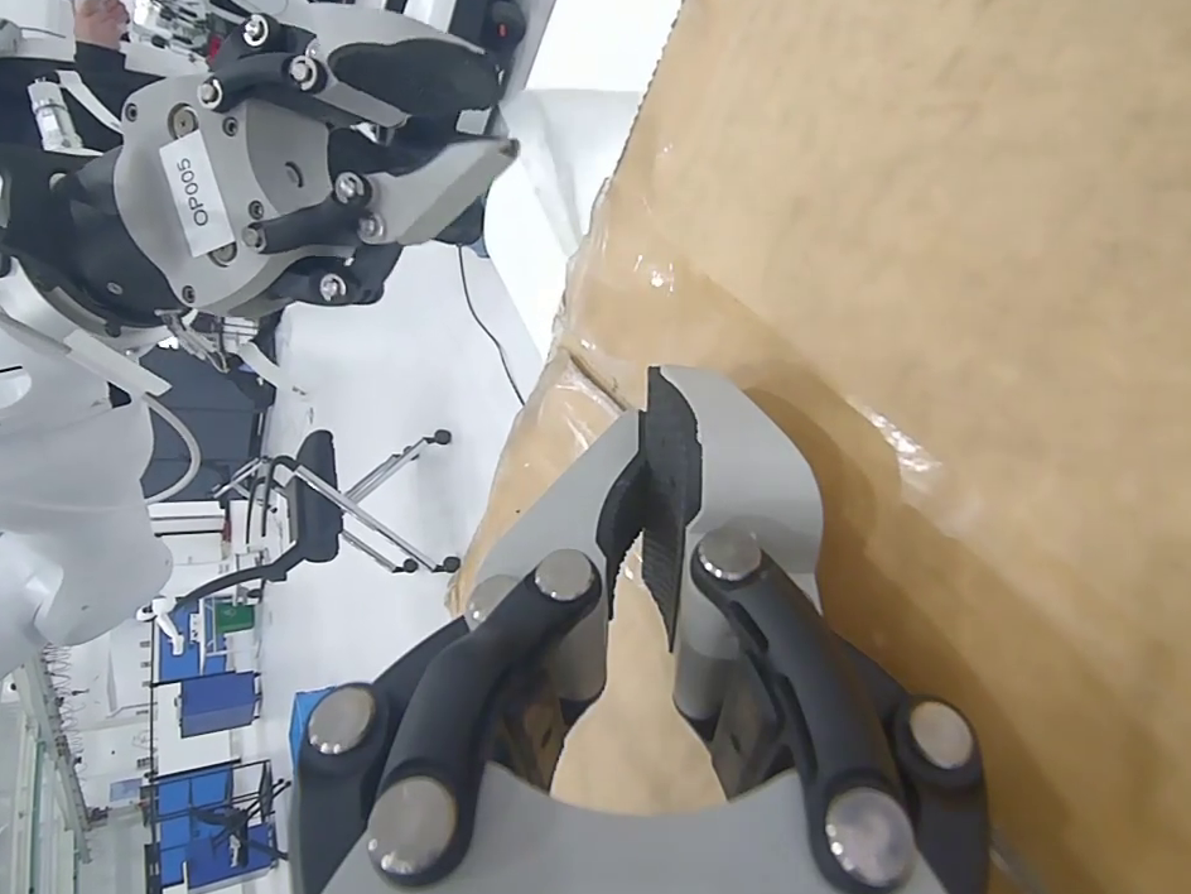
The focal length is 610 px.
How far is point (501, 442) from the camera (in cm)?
183.8
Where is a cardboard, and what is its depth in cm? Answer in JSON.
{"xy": [1057, 139], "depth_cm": 8.0}
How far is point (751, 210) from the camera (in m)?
0.12
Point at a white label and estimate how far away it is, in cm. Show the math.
Pixel: (193, 186)
Edges: (178, 139), (214, 248)
Apparent span = sqrt((214 - 178)**2 + (248 - 139)**2) = 115 px
True span ~ 3.5 cm
Distance from the camera = focal length * true span / apparent span = 610 * 3.5 / 115 = 18.6 cm
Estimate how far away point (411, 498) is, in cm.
238.3
